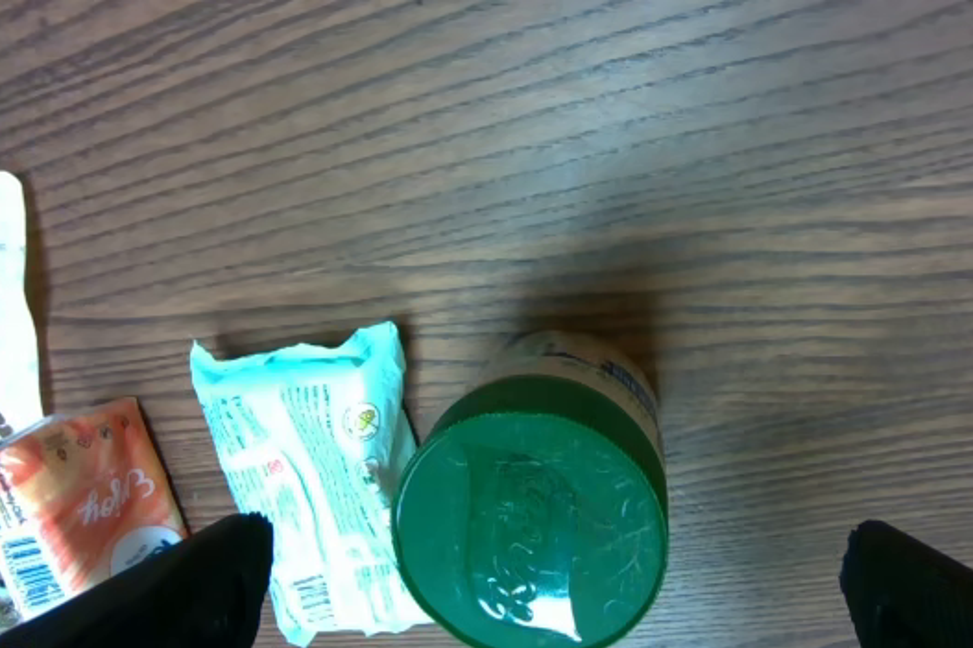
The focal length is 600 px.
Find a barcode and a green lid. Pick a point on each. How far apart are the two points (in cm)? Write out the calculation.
Barcode: at (311, 588), depth ≈ 22.6 cm
Green lid: at (532, 536), depth ≈ 13.3 cm
Difference across the image ≈ 10.3 cm
Depth difference = 22.6 - 13.3 = 9.3 cm
Distance = sqrt(difference across the image^2 + depth difference^2) = sqrt(10.3^2 + 9.3^2) = 13.9 cm
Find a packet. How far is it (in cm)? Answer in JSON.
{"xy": [301, 403], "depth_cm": 19.9}
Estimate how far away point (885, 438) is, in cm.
20.7
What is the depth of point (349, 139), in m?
0.206
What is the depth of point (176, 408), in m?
0.236
